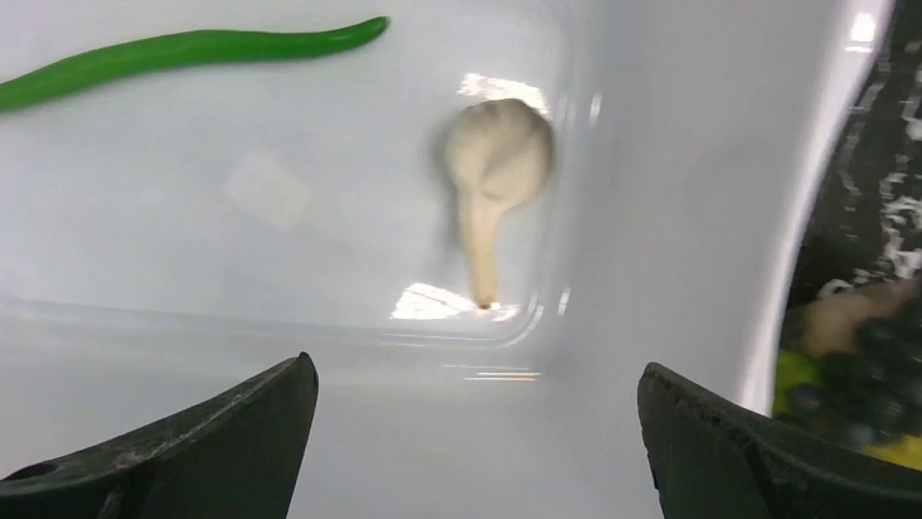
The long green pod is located 9.0in from the end effector's fingertips.
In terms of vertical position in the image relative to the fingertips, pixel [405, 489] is further down.
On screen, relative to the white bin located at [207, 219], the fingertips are lower.
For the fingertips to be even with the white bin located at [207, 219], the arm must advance 5.6in.
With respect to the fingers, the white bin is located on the left.
